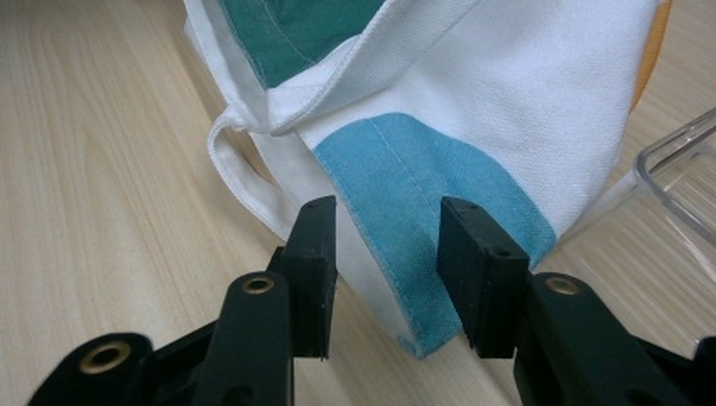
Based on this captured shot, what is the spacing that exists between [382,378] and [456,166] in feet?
0.292

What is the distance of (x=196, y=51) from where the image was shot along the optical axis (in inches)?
9.15

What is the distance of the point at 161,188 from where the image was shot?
0.583 feet

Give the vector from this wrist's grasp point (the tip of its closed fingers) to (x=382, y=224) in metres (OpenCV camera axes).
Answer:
(0.000, 0.001, 0.021)

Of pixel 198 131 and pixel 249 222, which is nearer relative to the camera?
pixel 249 222

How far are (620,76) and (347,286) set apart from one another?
0.133 metres

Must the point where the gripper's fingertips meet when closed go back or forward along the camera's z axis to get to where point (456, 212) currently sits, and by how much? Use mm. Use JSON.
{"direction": "back", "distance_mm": 20}

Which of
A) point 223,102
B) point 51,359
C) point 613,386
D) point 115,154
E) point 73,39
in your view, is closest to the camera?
point 613,386

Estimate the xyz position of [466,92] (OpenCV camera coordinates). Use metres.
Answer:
(0.049, -0.049, 0.163)

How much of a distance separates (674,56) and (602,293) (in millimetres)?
208

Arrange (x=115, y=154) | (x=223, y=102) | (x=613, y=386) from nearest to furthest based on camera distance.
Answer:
(x=613, y=386) < (x=115, y=154) < (x=223, y=102)

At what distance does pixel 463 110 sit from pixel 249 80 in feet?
0.363

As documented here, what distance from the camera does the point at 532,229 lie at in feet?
0.454

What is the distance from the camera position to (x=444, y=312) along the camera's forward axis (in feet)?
0.396

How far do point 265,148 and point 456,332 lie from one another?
0.120 m

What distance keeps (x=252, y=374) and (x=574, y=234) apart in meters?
0.172

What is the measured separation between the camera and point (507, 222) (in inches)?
5.44

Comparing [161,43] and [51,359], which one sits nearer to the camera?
[51,359]

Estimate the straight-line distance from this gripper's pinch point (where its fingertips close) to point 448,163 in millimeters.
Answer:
57

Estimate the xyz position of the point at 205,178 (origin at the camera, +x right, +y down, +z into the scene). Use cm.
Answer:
(-7.5, -1.2, 18.2)

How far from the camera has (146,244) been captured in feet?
0.531

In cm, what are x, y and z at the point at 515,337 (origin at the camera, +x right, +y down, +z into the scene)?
(3.3, 2.8, 7.5)

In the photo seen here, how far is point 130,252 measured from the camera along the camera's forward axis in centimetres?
15.9

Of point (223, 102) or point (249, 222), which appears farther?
point (223, 102)

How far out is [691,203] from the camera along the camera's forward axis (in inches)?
7.39

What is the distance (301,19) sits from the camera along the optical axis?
8.67 inches

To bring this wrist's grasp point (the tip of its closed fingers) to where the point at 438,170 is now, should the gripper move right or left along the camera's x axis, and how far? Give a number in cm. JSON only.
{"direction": "right", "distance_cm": 2.4}
